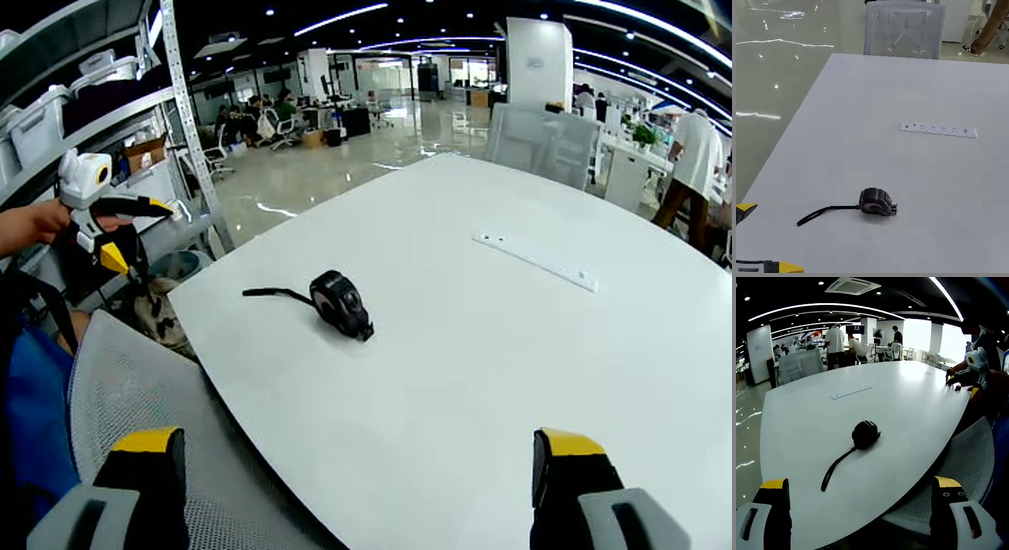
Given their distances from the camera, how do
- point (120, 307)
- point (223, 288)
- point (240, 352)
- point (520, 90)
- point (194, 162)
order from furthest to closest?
point (520, 90)
point (120, 307)
point (194, 162)
point (223, 288)
point (240, 352)

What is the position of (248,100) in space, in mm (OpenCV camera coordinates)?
(-2521, -3877, 5330)

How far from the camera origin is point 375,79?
5.753 metres

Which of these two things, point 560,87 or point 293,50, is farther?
point 293,50

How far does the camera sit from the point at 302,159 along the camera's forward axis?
13.914 ft

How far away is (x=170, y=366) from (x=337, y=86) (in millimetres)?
6838

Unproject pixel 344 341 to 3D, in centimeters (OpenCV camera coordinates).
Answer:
(-3.3, 9.9, 43.6)

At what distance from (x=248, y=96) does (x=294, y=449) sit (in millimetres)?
7290

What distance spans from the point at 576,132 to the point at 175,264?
1960 millimetres

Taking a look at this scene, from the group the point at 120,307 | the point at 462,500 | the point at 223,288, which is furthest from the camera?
the point at 120,307

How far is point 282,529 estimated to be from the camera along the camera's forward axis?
0.217 m

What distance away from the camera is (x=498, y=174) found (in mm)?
961

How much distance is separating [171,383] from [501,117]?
4.576 ft

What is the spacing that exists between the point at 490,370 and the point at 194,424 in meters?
0.396

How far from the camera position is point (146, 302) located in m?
1.010

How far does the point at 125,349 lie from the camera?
0.897 ft

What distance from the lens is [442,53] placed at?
215.94 inches

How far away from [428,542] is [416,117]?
666.1 cm

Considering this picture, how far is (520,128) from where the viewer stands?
100.8 cm

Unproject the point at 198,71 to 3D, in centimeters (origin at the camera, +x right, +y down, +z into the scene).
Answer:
(-361.3, -465.1, 467.2)

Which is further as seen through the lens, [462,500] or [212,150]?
[212,150]

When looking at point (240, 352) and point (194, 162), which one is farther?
point (194, 162)

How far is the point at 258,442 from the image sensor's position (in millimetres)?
310
